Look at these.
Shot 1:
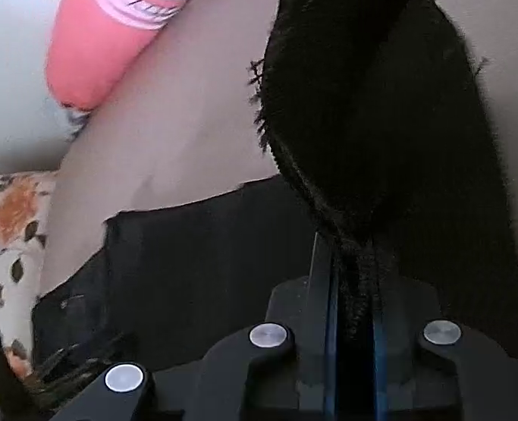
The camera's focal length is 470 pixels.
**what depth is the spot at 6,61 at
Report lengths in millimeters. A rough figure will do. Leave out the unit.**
825

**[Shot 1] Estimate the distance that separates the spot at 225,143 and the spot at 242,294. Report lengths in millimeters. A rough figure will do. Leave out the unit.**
127

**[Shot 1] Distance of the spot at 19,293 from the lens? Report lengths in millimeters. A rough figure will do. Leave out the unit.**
892

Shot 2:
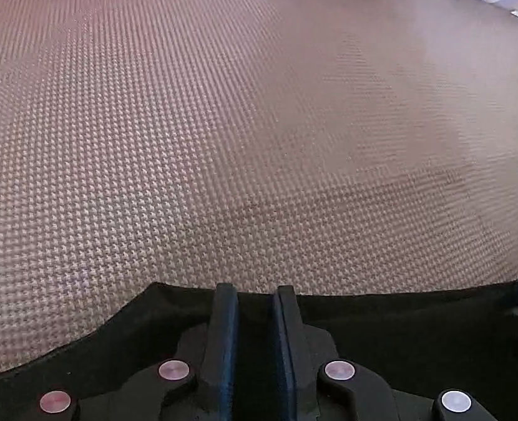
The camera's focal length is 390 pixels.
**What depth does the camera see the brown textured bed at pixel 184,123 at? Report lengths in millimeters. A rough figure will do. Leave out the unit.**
171

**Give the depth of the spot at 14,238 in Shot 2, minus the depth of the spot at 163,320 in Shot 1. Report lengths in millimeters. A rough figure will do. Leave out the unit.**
-254

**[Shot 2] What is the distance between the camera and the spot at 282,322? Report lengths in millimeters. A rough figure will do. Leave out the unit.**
102

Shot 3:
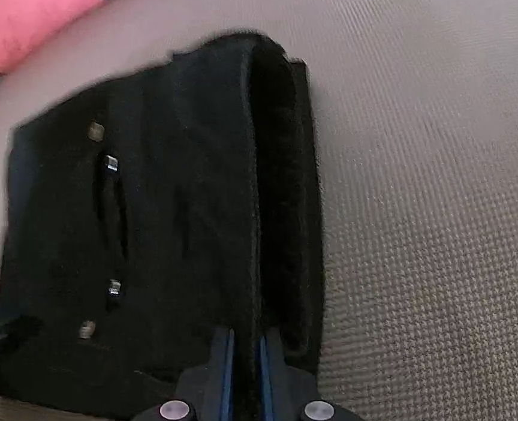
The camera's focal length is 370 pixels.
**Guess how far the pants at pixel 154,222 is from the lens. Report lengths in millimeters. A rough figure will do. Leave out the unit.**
159

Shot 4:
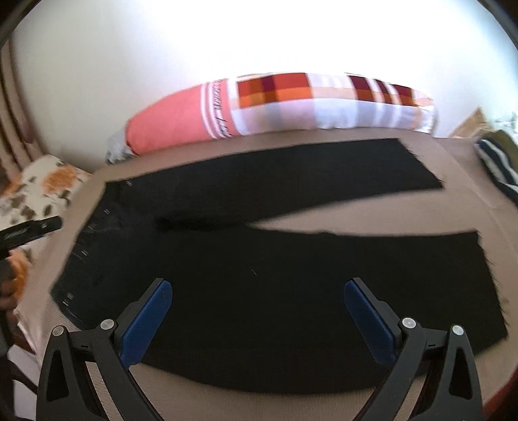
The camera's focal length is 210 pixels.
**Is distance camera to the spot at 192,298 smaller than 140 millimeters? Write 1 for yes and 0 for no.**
0

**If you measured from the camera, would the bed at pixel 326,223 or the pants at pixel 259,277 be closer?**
pants

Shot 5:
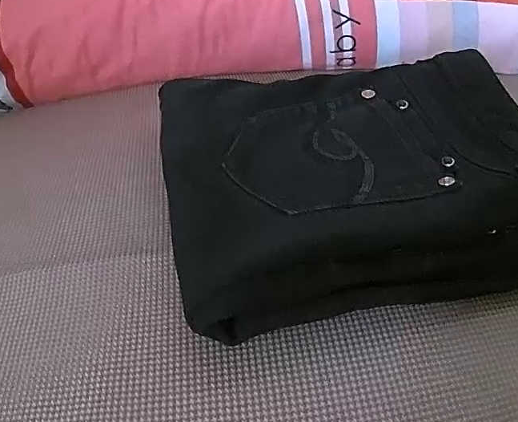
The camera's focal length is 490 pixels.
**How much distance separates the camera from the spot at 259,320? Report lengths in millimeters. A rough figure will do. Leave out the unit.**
223

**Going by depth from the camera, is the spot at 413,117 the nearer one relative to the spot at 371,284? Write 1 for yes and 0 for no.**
0

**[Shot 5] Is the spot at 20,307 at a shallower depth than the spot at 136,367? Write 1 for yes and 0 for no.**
0

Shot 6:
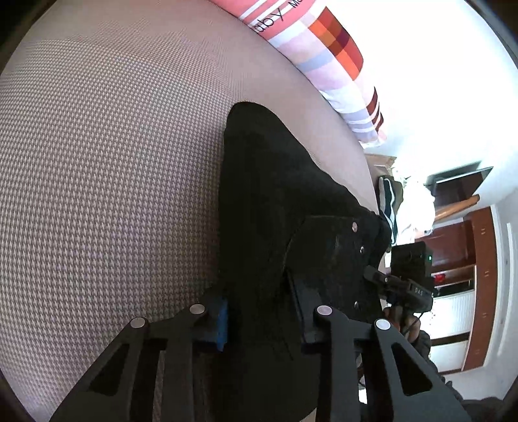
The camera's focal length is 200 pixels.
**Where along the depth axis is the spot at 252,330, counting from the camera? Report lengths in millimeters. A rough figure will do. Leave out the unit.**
102

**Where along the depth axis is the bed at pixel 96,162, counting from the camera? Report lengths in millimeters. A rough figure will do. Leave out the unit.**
78

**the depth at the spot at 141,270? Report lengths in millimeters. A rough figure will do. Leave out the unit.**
88

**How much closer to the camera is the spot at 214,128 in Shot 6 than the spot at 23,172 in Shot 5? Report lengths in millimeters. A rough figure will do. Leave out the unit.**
226

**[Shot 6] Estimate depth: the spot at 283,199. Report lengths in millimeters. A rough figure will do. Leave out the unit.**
132

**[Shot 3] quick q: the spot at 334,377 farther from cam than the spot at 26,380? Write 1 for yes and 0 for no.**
0

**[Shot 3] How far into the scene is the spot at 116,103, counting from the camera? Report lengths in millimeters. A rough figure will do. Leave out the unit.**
184

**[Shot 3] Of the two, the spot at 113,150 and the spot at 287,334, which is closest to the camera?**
spot at 287,334

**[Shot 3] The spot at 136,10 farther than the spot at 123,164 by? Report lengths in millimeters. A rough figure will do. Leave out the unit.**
218

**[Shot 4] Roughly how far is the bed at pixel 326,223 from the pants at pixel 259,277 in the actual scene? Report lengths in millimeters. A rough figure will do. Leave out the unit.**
117

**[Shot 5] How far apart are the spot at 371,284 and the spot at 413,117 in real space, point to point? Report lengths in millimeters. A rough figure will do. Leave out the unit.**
145

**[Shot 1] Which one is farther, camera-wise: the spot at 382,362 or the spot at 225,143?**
spot at 225,143

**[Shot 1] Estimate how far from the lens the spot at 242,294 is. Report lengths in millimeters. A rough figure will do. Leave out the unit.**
296

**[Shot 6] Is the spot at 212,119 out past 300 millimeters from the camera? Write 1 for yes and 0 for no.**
0

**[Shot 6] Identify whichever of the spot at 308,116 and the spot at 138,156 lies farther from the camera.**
spot at 308,116

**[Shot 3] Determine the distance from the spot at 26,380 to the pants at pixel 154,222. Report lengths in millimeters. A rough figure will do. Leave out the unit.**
156

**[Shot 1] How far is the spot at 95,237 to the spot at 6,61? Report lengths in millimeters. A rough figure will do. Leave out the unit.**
484

